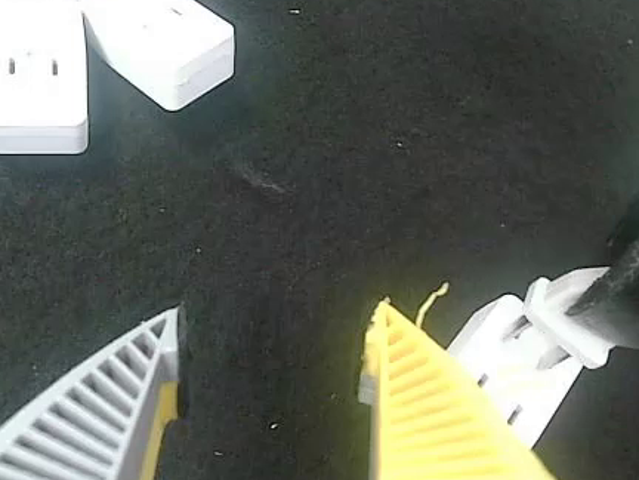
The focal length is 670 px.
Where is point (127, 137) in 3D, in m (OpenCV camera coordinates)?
(-0.064, -0.035, 0.220)

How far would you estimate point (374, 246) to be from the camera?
0.732 feet

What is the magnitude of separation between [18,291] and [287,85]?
0.12 meters

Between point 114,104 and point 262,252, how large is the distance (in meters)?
0.07

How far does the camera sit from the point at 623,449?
0.21 metres

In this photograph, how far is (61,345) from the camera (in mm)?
182

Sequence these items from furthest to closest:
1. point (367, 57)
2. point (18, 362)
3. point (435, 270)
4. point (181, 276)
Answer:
point (367, 57) → point (435, 270) → point (181, 276) → point (18, 362)

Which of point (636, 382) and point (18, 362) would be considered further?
point (636, 382)

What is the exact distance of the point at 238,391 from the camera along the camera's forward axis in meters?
0.19

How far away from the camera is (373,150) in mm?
243

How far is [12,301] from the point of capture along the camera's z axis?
185 millimetres

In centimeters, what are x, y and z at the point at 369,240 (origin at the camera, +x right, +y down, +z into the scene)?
(1.6, 0.0, 22.4)

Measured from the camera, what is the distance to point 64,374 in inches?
7.04

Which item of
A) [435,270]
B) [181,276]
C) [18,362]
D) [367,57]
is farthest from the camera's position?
[367,57]

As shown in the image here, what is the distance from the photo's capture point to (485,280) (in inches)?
8.95

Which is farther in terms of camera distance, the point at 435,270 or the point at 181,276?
the point at 435,270

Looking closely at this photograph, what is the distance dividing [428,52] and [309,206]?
0.09m

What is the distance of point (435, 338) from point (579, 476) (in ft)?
0.18

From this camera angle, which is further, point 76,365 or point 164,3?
point 164,3

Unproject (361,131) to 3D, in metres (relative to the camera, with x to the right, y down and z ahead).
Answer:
(0.015, -0.039, 0.246)

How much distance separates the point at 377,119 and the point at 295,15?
5.7 cm

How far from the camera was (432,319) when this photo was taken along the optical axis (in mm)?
215

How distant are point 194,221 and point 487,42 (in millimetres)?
151
